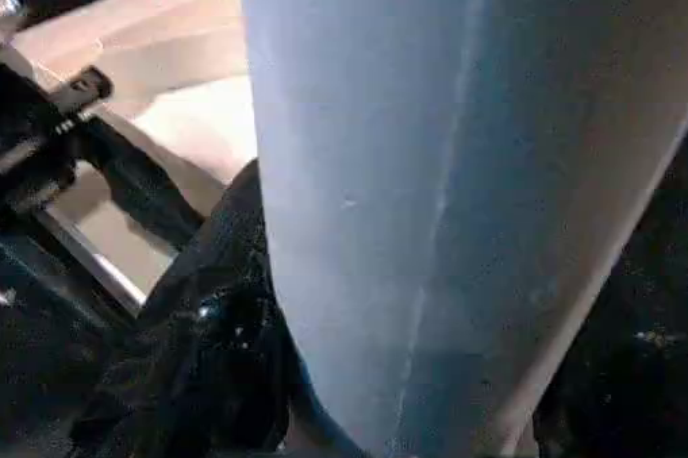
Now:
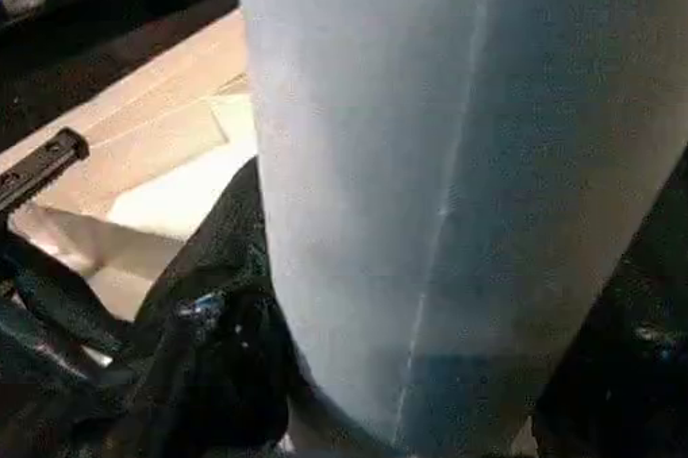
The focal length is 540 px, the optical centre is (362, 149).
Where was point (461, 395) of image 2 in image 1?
on the gripper
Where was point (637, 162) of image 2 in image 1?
on the gripper
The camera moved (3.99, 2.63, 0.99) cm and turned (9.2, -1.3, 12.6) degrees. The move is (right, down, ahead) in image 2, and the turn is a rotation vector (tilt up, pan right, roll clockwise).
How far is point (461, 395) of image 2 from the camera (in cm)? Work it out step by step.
Match in image 1: it moves with the camera, so can't triangulate
Estimated depth ≈ 7.0 cm
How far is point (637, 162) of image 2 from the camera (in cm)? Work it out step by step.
Match in image 1: it moves with the camera, so can't triangulate
Estimated depth ≈ 5.1 cm
